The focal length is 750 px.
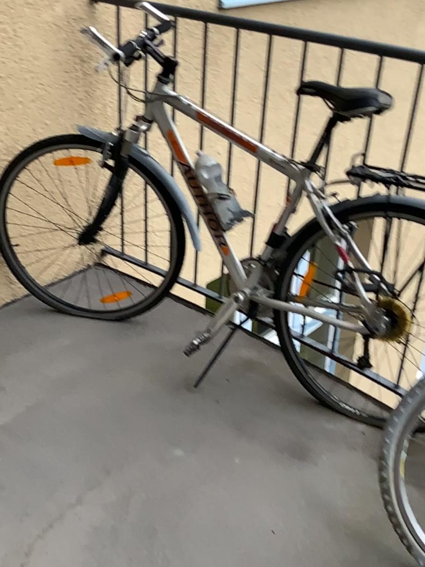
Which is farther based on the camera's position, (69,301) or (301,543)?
(69,301)

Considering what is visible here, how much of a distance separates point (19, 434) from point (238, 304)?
2.49 ft

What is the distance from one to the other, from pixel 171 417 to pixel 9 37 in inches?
52.4

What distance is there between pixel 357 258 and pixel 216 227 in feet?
1.48

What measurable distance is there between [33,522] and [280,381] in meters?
0.91

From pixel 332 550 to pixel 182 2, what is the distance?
218 centimetres

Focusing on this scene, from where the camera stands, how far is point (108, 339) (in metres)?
2.56

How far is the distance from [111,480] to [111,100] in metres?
1.54

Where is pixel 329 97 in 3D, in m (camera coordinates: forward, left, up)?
(2.05, -0.32, 0.51)

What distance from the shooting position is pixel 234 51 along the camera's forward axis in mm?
2308

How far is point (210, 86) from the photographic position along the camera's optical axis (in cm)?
315

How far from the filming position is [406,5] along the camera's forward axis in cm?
446

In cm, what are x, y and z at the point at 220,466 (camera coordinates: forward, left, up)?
(201, -2, -50)

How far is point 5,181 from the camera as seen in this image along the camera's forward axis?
2.50 m

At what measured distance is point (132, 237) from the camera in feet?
10.4

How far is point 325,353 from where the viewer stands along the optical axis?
91.3 inches

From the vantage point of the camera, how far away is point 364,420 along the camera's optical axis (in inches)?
87.9

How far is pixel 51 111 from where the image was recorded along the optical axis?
2692mm

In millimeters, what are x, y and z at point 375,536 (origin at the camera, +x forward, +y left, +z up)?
(1806, -396, -617)
